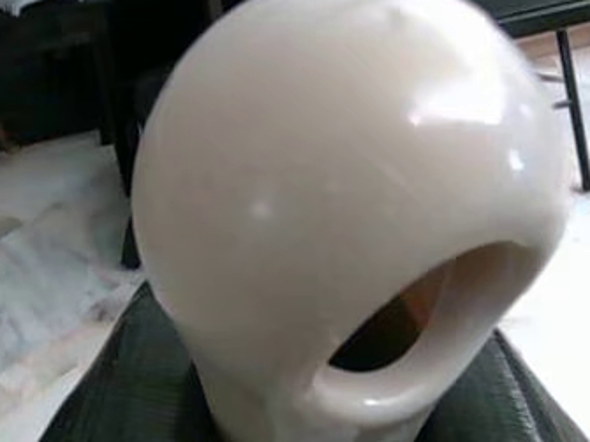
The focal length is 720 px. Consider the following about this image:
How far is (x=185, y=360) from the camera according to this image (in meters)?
0.068

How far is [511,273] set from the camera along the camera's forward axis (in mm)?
62

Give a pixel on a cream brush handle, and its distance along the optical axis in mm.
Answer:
(346, 226), 56 mm

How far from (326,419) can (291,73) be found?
0.028m

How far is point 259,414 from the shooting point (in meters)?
0.059

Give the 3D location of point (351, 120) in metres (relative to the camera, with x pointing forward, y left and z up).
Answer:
(0.055, -0.004, 0.008)

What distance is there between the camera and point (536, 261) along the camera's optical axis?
63mm

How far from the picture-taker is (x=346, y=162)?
2.18 inches

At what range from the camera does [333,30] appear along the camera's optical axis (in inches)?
2.29

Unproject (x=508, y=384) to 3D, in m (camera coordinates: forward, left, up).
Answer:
(0.072, -0.021, -0.016)

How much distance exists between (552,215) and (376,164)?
1.8cm

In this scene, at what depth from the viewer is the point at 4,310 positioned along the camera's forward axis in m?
1.221

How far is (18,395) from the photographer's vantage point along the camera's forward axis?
3.506 feet

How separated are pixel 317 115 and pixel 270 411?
24 mm
